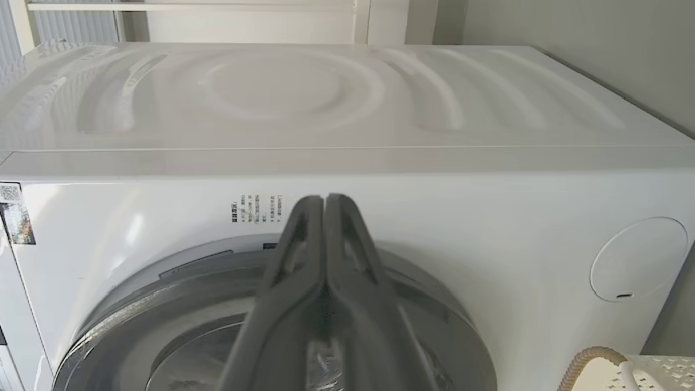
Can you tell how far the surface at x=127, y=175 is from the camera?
Close to 36.7 cm.
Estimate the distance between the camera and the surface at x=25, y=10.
Estimated at 83.3 cm.
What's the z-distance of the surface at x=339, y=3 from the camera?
105.7 cm.
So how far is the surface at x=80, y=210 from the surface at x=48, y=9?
About 76.9 cm, straight-line.
